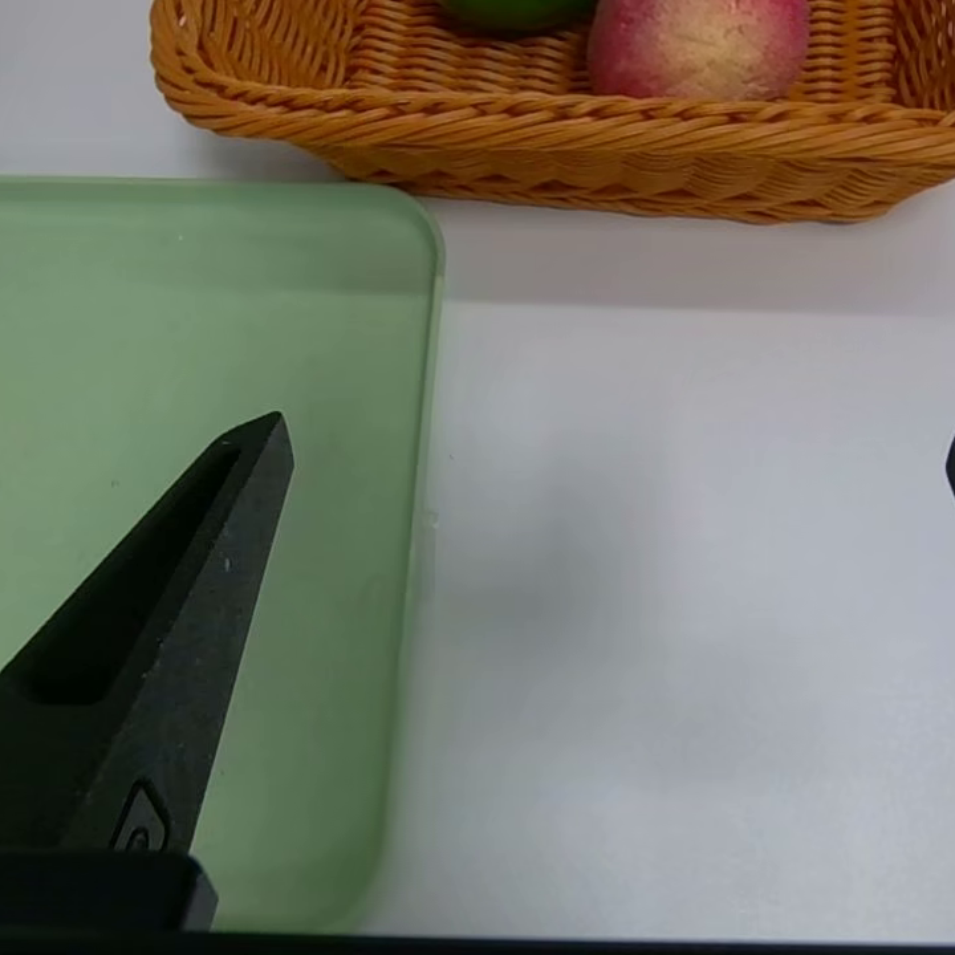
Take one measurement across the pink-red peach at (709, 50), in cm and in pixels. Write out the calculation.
True span ≈ 7.4 cm
Opposite edges: (589, 50), (805, 50)
Span in pixels = 805 - 589 = 216 px
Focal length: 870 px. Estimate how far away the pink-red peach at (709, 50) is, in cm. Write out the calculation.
Distance = focal length * true span / span in pixels = 870 * 7.4 / 216 = 29.8 cm
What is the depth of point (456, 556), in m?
0.308
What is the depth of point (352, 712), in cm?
28.9
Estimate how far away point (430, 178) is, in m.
0.339
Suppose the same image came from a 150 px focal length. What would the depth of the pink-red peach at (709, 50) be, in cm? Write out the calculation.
Distance = focal length * true span / span in pixels = 150 * 7.4 / 216 = 5.1 cm
